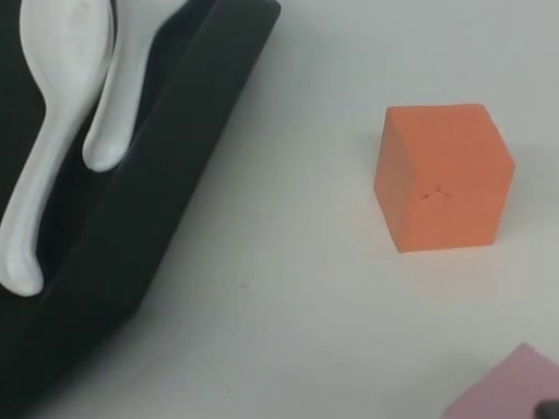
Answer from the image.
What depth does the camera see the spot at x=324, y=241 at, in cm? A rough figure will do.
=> Somewhere near 34 cm.
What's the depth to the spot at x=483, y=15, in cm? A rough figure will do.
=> I'd estimate 46 cm.
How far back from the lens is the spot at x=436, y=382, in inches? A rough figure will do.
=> I'd estimate 11 in.
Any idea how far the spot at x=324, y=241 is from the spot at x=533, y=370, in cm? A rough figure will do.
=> Best guess: 10 cm.
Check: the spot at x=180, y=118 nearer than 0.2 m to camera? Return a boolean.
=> False
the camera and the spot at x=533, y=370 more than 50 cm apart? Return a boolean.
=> False
